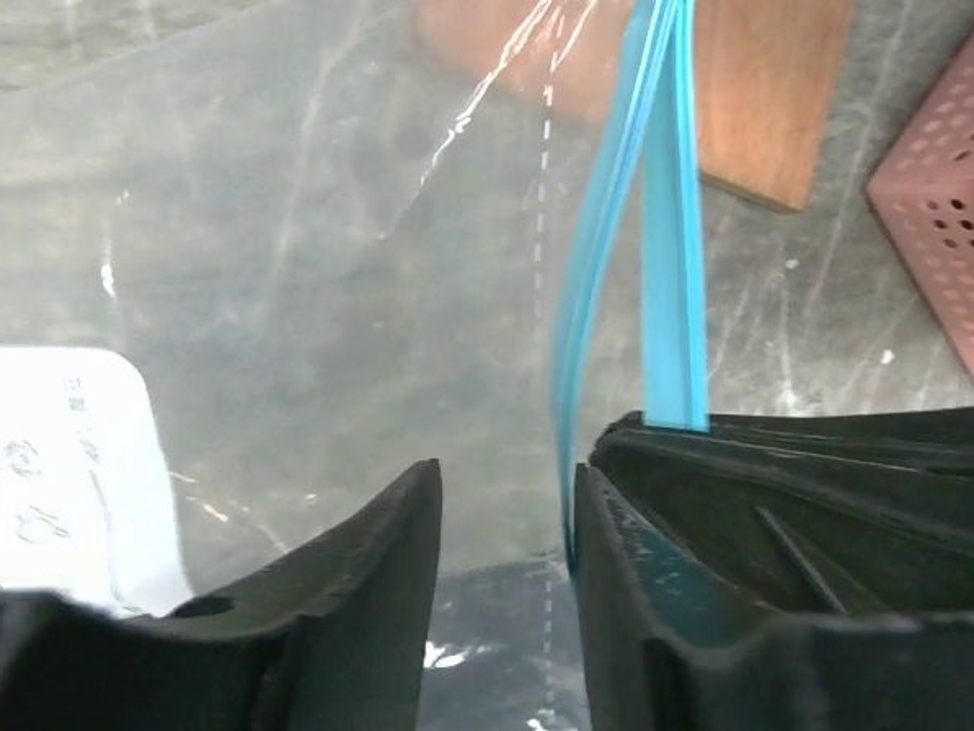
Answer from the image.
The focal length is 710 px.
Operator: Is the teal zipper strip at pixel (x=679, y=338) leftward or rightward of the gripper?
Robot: right
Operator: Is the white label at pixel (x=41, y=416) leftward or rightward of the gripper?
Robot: left
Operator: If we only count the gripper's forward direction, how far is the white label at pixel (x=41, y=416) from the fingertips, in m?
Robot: around 0.064 m
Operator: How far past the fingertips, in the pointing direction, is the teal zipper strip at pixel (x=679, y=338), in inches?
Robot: around 0.7 in
